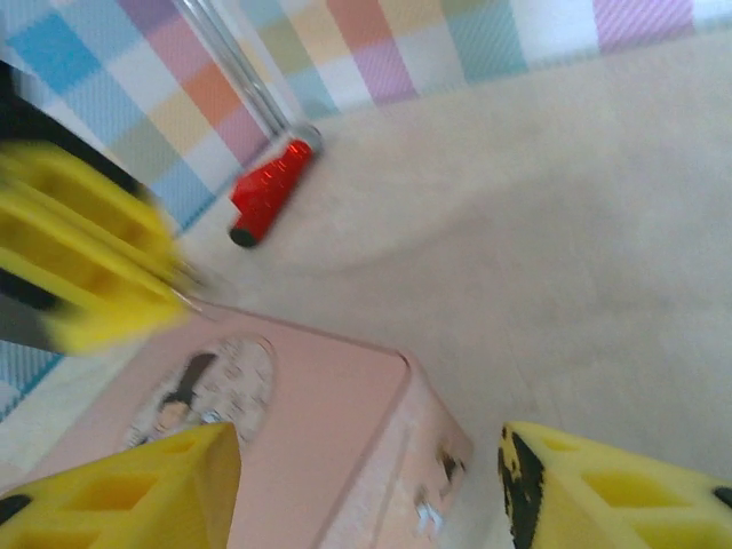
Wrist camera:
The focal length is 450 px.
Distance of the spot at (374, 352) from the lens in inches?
8.8 in
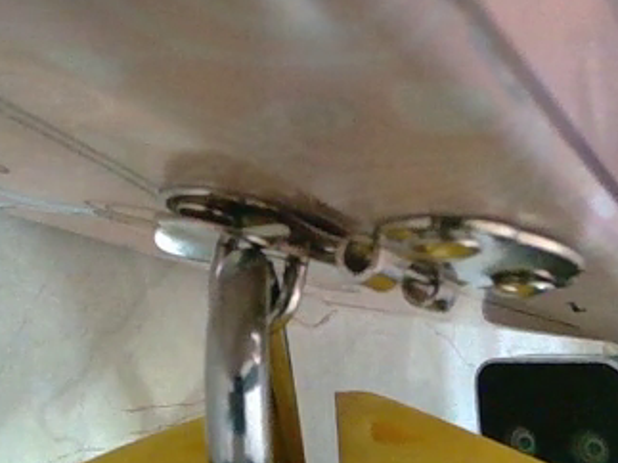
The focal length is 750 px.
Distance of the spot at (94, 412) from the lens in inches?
5.4 in
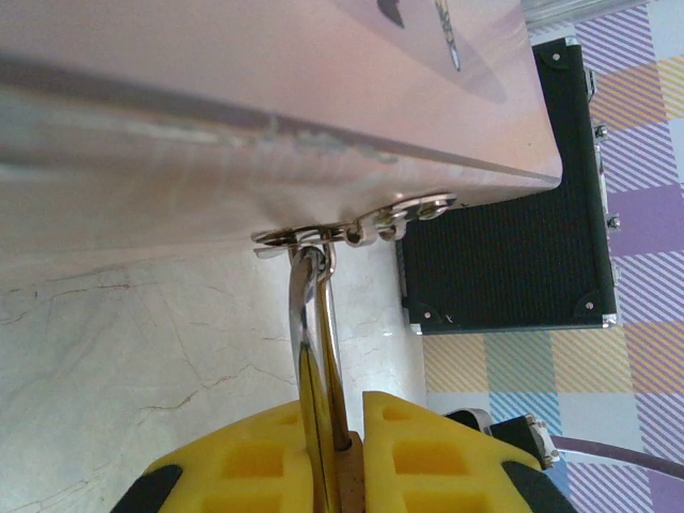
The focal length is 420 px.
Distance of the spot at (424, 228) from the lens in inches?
18.7 in
